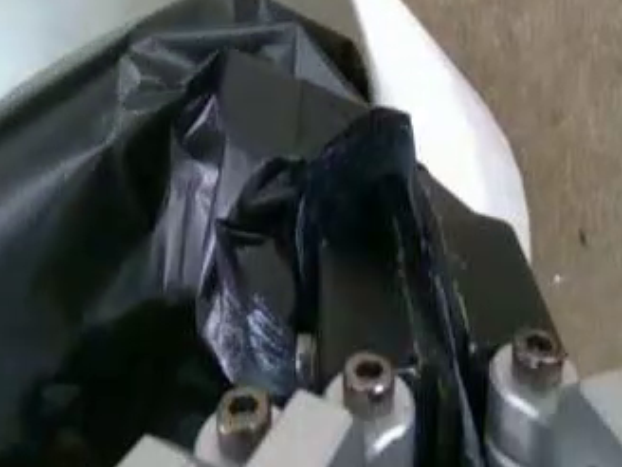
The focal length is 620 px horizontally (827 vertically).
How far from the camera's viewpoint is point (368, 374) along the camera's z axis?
0.299ft

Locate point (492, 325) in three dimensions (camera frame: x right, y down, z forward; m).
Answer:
(0.029, 0.011, 0.097)

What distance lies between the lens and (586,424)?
0.252 feet

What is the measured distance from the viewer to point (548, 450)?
0.086 metres

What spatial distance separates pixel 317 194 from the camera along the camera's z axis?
119 millimetres

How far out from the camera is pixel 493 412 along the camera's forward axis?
90 millimetres

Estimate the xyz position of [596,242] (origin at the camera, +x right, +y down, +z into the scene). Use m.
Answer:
(0.181, 0.004, 0.383)

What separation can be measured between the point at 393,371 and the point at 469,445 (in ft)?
0.055

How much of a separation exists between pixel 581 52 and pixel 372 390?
361mm

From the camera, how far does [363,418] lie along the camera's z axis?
87 mm

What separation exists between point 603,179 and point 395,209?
1.025ft

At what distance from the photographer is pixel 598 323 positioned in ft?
1.251

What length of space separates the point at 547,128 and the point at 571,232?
54mm

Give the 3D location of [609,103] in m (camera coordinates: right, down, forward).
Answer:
(0.189, -0.062, 0.380)

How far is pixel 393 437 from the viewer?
0.085m

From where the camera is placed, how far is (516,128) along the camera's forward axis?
1.344 ft

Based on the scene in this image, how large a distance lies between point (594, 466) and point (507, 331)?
0.023 m
